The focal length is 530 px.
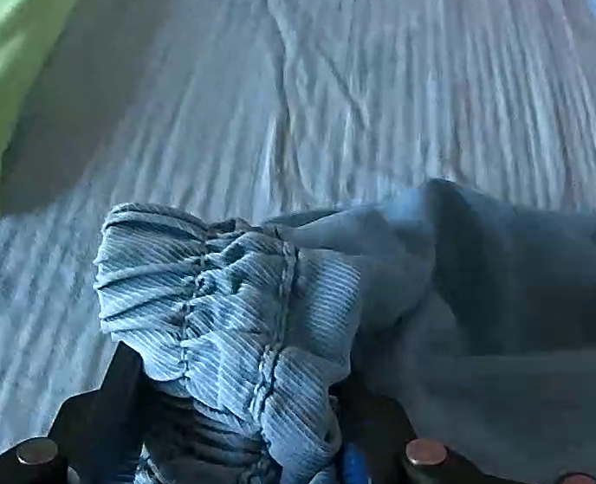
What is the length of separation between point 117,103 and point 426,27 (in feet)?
0.588

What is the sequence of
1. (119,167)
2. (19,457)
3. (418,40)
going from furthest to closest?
1. (418,40)
2. (119,167)
3. (19,457)

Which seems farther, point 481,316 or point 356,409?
point 481,316

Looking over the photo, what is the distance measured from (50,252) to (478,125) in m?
0.210

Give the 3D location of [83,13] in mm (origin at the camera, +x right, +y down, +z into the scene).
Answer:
(-123, -133, 274)

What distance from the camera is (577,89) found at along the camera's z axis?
0.942 ft

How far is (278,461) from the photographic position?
3.91 inches

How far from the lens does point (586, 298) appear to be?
19.9 centimetres

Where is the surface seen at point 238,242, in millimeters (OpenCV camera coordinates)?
(-12, 0, 111)

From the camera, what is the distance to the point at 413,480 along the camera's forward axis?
0.077m

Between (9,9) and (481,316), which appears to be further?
(9,9)

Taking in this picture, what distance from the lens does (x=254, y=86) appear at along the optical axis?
0.254 meters

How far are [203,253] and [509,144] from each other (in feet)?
0.657

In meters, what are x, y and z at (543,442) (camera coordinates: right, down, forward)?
(0.092, 0.074, 0.174)

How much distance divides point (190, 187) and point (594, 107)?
0.242m

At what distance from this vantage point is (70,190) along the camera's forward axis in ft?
0.712

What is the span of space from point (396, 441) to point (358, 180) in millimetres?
158

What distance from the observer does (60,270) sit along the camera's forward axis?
199 mm

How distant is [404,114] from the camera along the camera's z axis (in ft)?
0.831

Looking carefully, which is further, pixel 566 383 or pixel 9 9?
pixel 9 9

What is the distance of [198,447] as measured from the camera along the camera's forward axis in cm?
10.4

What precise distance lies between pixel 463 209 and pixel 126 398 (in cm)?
14.1

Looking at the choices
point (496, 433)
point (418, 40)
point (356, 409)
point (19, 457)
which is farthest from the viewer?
point (418, 40)
